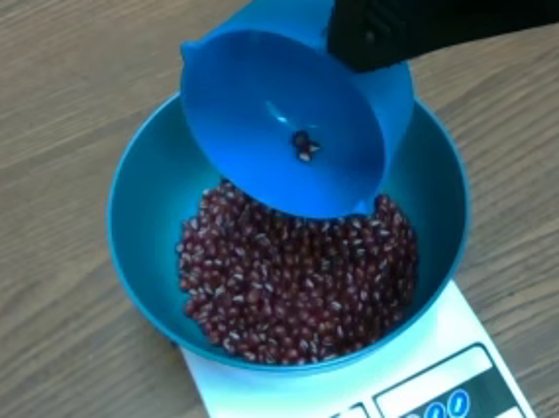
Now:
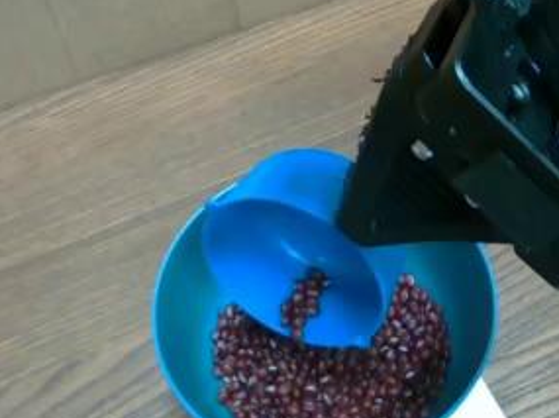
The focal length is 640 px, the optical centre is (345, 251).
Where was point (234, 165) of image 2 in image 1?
hidden
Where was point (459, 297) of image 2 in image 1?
[431, 199]
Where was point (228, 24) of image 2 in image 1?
out of view
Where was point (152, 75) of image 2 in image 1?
out of view
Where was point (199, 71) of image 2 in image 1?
out of view
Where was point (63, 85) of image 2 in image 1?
out of view
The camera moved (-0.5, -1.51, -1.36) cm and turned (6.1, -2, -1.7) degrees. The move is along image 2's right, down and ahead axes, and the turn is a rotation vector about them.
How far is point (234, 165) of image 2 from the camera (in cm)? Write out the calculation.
In image 1: hidden, so can't triangulate
Depth by eye: about 49.4 cm
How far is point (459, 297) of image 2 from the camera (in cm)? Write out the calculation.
In image 1: (431, 199)
Lens distortion: small
Corrected for the turn = (431, 199) rotated by (-6.1, 2, 1.7) degrees = (454, 270)
Disparity in y = 270 - 297 = -27 px
Pixels from centre = 270 - 251 = 19 px
Depth = (focal length * move down - pixels from centre * move ahead) / disparity = (640 * (-1.51) - 19 * (-1.36)) / (-27) = (-966.4 - (-25.84)) / (-27) = -940.56 / (-27) = 34.8 cm
